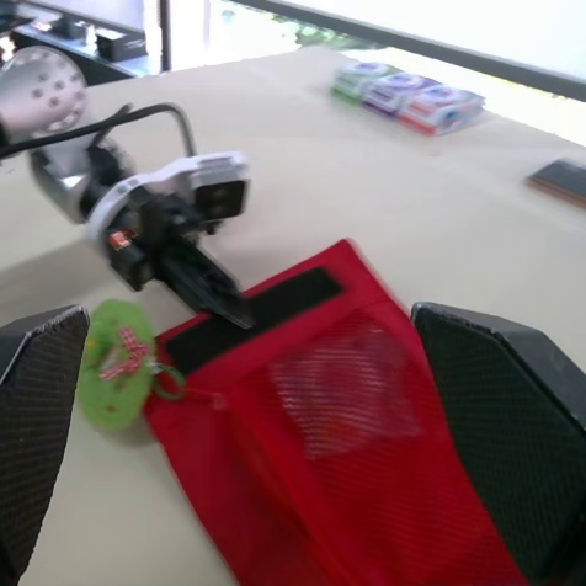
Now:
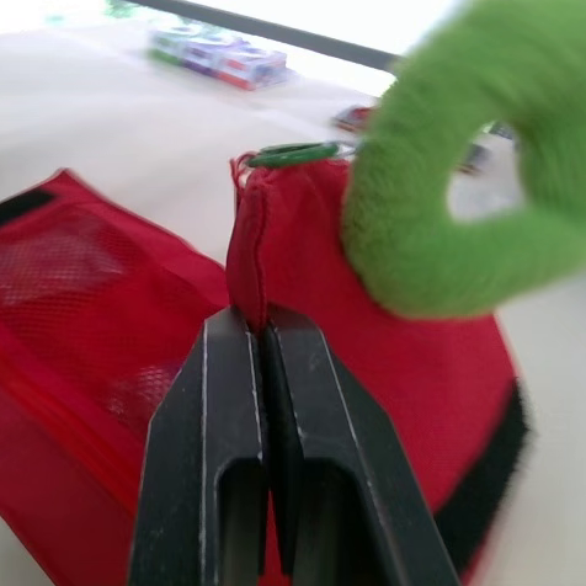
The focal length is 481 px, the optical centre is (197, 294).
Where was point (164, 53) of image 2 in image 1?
[349, 92]
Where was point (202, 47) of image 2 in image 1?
[391, 89]
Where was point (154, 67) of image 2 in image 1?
[335, 106]
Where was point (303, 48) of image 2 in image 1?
[496, 80]
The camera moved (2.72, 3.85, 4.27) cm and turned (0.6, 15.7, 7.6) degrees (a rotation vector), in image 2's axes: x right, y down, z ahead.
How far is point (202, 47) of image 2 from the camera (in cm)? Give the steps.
Match in image 1: (391, 89)
Lens distortion: small
Corrected for the turn = (391, 89) rotated by (-0.6, -15.7, -7.6) degrees = (224, 93)
Disparity in y = 93 - 47 = 46 px
Pixels from centre = 93 - 294 = -201 px
Depth = (focal length * move down - pixels from centre * move ahead) / disparity = (481 * 3.85 - (-201) * 4.27) / 46 = (1851.85 - (-858.27)) / 46 = 2710.12 / 46 = 58.9 cm
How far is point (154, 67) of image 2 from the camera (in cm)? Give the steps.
Match in image 1: (335, 106)
Lens distortion: small
Corrected for the turn = (335, 106) rotated by (-0.6, -15.7, -7.6) degrees = (175, 110)
Disparity in y = 110 - 67 = 43 px
Pixels from centre = 110 - 294 = -184 px
Depth = (focal length * move down - pixels from centre * move ahead) / disparity = (481 * 3.85 - (-184) * 4.27) / 43 = (1851.85 - (-785.68)) / 43 = 2637.53 / 43 = 61.3 cm
